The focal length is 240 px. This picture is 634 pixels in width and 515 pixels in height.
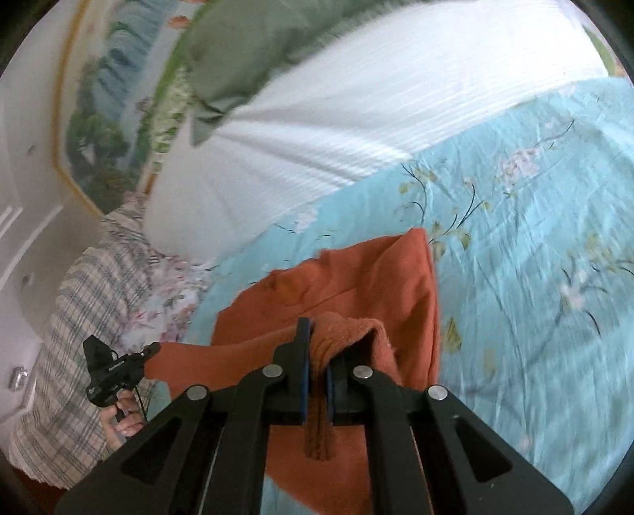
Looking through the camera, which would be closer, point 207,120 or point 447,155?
point 447,155

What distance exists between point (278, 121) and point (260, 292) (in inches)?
12.82

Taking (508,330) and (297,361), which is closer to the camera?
(297,361)

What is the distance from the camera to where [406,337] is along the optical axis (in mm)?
202

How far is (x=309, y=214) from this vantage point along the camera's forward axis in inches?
19.52

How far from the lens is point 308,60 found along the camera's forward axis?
1.001 ft

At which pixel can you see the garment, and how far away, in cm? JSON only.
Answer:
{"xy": [357, 277], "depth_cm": 31.1}

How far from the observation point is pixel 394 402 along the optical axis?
0.061 m

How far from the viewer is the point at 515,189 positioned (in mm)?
184

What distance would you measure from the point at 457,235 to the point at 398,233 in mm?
99

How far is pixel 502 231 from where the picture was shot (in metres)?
0.183

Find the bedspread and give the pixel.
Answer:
[535, 238]

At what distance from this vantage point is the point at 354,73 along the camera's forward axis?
0.991ft

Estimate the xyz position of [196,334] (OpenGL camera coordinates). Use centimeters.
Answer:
(-32.8, -20.1, -59.6)

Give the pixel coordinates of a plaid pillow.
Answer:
(79, 337)

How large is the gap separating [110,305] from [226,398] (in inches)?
34.15

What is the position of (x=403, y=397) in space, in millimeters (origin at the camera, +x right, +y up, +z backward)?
(30, -45, -67)

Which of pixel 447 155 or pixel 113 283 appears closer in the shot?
pixel 447 155

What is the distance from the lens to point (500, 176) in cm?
20.8

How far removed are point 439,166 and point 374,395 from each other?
34.6 cm
